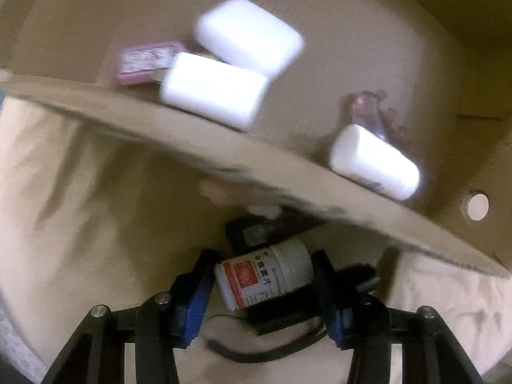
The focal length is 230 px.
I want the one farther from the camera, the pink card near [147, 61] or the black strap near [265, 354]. the black strap
